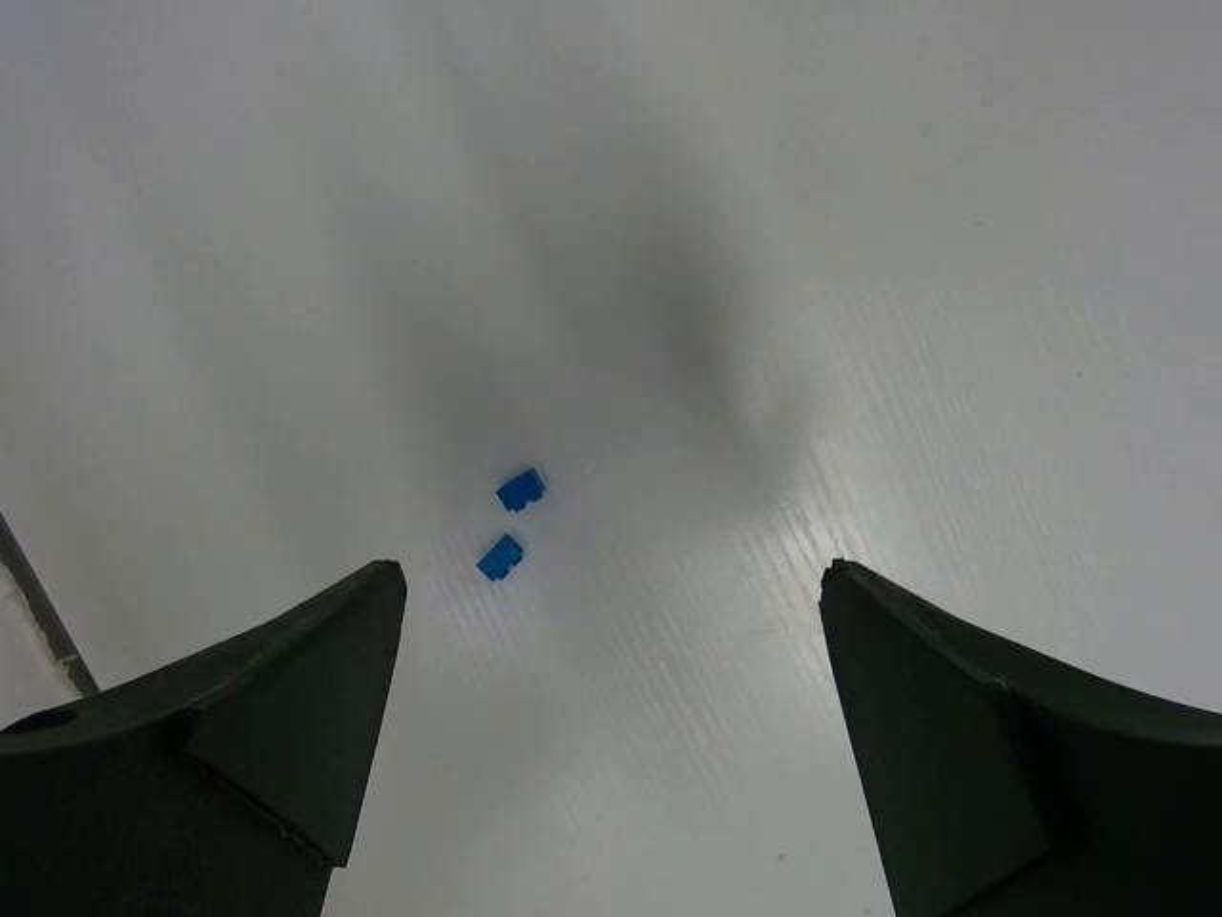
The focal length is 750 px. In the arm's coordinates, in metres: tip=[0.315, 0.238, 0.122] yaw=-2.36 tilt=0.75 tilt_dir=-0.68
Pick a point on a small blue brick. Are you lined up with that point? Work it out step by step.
Small blue brick: at (527, 488)
Where the gripper would land if it went straight down: (653, 482)
Offset right in the image ≈ -0.047 m
Offset up in the image ≈ -0.001 m
Image right, in the arm's axes = (cos(yaw), sin(yaw)) = (cos(-2.36), sin(-2.36)) = (-0.710, -0.704)
Image up, in the arm's axes = (-sin(yaw), cos(yaw)) = (0.704, -0.710)
Move = offset right * image right + offset up * image up = -0.047 * (-0.710, -0.704) + (-0.001) * (0.704, -0.710) = (0.033, 0.034) m
New position = tip + move = (0.315, 0.238) + (0.033, 0.034) = (0.348, 0.272) m
Length of the move = sqrt(0.033^2 + 0.034^2) = 0.047 m
Lined up (within 0.02 m)? 0.047 >= 0.02, so no
